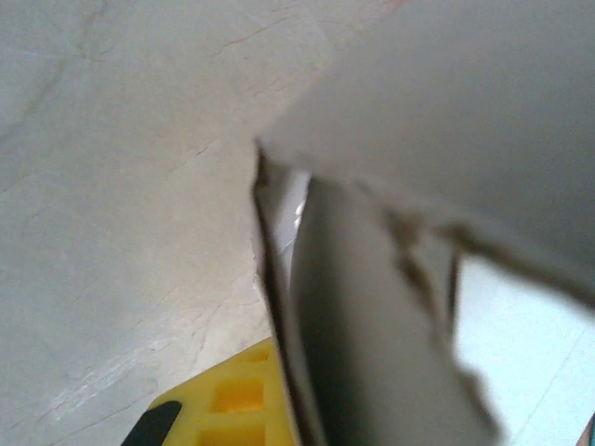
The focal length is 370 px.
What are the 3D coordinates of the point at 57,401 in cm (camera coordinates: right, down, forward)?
(-11.6, 8.8, 17.8)

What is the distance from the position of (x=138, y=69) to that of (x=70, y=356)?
0.483 feet

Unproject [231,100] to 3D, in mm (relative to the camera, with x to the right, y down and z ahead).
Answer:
(-36, -74, 219)

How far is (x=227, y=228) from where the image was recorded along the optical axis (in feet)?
0.750

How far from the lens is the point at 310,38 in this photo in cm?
25.1

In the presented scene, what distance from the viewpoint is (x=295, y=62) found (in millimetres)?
246

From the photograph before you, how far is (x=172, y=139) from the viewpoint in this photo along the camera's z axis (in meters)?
0.199

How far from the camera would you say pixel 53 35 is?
158 mm

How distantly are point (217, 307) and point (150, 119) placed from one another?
0.388 feet

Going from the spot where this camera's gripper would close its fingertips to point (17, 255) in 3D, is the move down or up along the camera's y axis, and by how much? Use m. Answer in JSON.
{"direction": "up", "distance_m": 0.021}

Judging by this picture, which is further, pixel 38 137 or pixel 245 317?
pixel 245 317

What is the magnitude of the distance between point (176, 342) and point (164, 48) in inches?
6.46

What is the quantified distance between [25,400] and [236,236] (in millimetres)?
133

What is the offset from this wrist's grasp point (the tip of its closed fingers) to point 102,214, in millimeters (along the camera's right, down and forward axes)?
(-95, -40, 88)

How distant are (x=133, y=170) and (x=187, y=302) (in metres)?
0.082

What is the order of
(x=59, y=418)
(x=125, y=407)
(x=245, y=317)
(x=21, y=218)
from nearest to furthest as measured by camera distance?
(x=21, y=218)
(x=59, y=418)
(x=125, y=407)
(x=245, y=317)

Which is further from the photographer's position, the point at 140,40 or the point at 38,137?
the point at 140,40

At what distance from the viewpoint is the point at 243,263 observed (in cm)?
24.0

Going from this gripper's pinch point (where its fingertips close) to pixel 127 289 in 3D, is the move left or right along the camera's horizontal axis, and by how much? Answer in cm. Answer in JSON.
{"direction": "left", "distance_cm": 8.8}

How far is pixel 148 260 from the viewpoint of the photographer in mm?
198

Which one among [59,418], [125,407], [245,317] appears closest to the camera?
[59,418]

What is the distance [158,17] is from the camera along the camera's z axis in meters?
0.185

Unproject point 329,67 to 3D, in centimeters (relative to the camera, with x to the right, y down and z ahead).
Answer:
(2.7, -11.4, 26.5)

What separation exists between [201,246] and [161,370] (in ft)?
0.248

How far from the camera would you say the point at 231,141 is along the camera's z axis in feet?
0.730

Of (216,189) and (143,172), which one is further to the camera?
(216,189)

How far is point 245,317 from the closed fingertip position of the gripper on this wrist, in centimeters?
16.0
